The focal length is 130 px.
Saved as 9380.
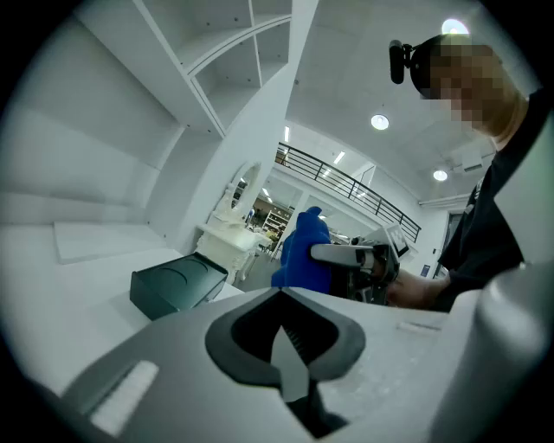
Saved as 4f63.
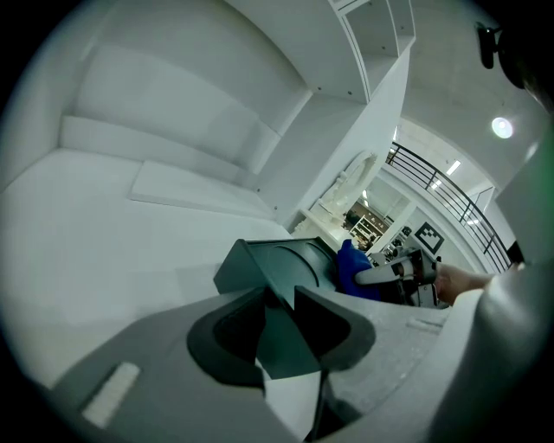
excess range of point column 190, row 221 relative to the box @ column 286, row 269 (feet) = 0.2
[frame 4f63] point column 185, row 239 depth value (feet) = 0.6
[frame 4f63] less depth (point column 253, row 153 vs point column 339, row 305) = point column 339, row 305
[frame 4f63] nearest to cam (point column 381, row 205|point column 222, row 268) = point column 222, row 268
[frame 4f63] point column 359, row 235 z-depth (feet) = 12.5
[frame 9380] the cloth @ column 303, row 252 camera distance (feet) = 0.6
